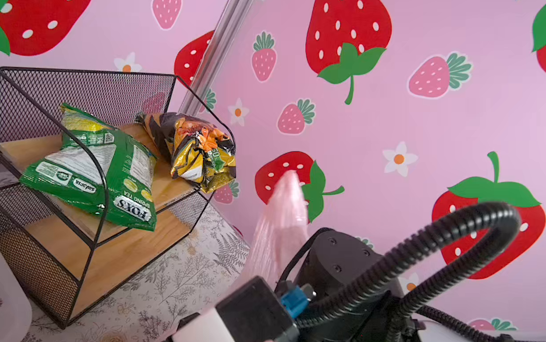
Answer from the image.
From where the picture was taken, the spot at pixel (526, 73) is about 506 mm away.
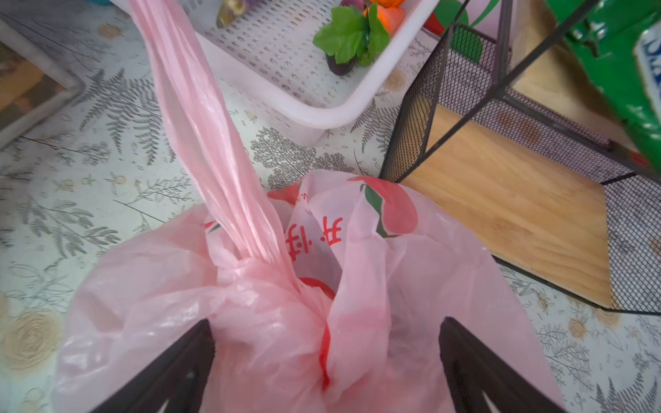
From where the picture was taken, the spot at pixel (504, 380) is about 62 mm away.
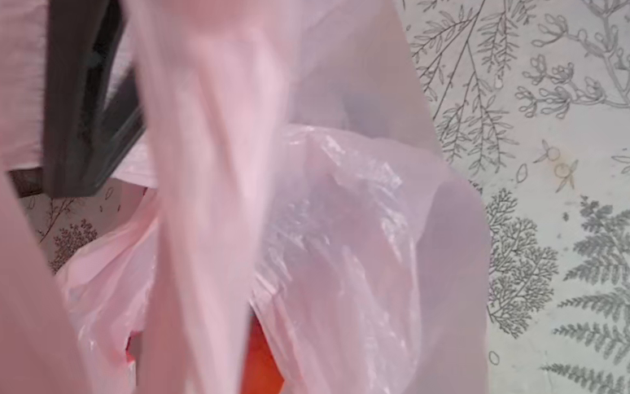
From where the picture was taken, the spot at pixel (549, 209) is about 330 mm away.
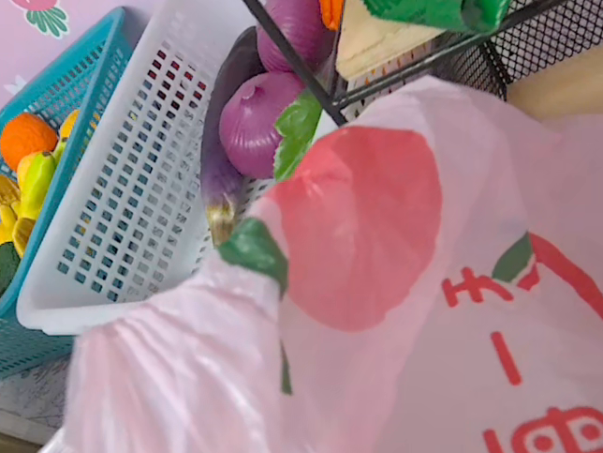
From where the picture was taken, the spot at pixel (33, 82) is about 744 mm away.
